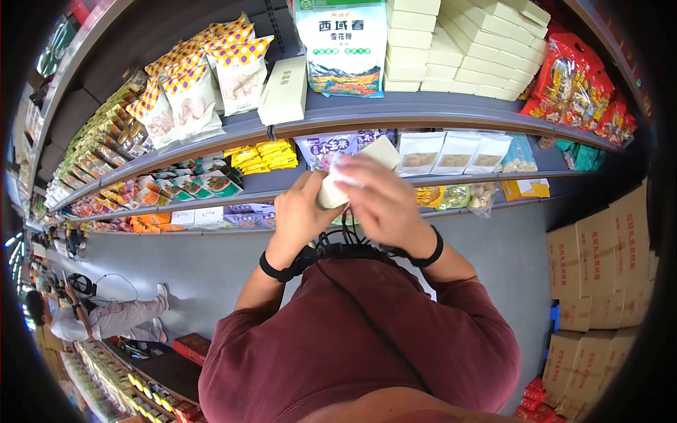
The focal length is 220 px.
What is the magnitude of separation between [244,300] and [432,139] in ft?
2.548

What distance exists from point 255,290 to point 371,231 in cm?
24.2

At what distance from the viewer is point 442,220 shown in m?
1.236

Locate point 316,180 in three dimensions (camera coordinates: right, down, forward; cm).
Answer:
(-2.7, -3.2, 32.3)

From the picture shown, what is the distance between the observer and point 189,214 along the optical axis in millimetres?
1232

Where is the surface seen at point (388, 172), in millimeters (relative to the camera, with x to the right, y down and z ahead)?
(64, -35, 249)

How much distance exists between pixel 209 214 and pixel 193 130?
0.950 m

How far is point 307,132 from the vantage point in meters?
0.512

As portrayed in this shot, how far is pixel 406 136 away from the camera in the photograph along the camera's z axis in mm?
723

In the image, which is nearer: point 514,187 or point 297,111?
point 297,111

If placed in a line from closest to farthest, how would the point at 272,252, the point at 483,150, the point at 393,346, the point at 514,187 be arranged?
the point at 393,346 < the point at 272,252 < the point at 483,150 < the point at 514,187

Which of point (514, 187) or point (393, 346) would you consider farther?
point (514, 187)

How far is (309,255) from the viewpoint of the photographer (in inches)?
15.73

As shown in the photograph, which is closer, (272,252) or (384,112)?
(272,252)

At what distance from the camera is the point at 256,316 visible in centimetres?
31.7

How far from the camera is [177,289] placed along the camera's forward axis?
1.823 m

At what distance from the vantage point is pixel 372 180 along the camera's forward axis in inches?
9.41

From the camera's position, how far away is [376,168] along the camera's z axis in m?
0.247

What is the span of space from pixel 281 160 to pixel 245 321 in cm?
70.7

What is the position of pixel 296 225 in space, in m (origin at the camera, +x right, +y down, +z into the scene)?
(-0.057, 0.036, 0.328)

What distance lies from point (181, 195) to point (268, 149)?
1.900ft

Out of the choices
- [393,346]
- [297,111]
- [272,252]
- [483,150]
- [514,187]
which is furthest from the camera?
[514,187]

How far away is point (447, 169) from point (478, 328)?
81.0 cm
